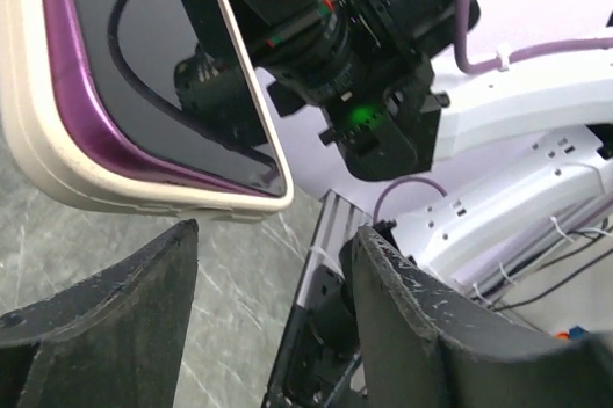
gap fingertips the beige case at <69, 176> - 3.1 in.
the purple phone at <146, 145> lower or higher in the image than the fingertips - Higher.
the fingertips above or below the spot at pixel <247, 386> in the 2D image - Above.
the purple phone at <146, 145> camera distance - 3.4 in.
